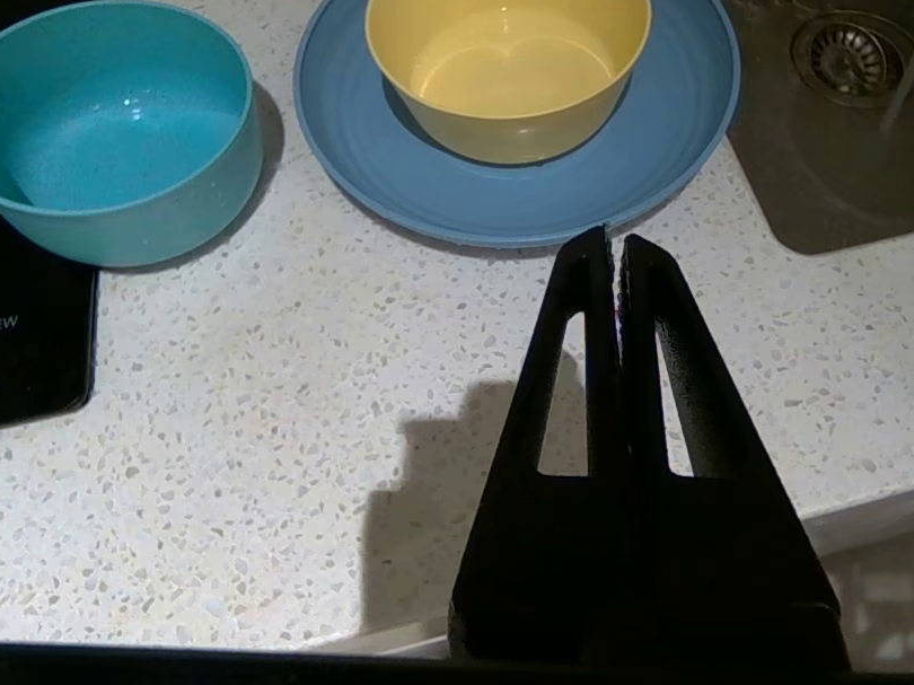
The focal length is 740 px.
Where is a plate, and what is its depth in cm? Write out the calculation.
Location: (462, 201)
Edge pixels: (295, 80), (738, 80)
Apparent span = 738 − 295 = 443 px
True span ≈ 20.1 cm
Depth = focal length × true span / apparent span = 740 × 20.1 / 443 = 33.6 cm
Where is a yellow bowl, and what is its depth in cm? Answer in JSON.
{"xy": [507, 17], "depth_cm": 37.8}
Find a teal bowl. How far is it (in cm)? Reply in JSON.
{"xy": [96, 122], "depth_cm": 34.5}
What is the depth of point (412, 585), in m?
0.26
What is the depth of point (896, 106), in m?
0.62
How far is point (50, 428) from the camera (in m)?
0.29
